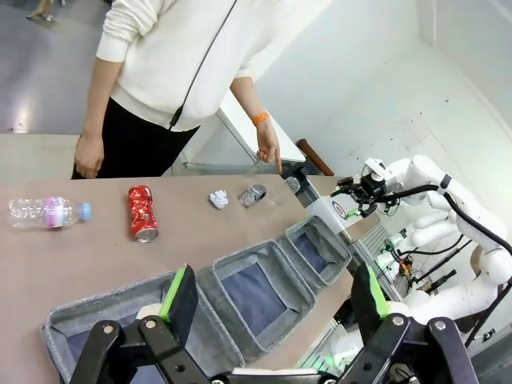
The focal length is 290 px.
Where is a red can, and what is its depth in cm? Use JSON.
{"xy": [141, 213], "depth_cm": 58.1}
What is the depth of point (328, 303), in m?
0.904
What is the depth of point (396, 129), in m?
3.166
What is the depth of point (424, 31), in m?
2.571
